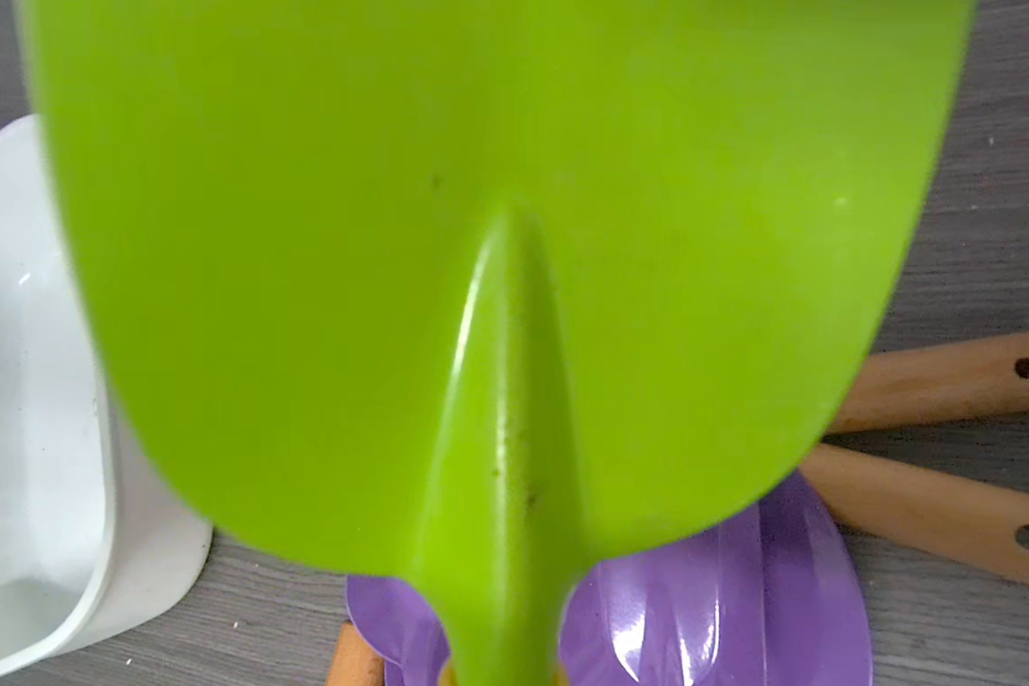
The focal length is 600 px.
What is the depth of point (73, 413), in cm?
35.0
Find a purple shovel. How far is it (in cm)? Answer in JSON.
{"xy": [817, 615], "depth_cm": 18.2}
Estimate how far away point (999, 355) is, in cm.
17.9
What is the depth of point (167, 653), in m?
0.296
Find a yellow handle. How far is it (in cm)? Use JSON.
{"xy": [1007, 374], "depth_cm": 17.7}
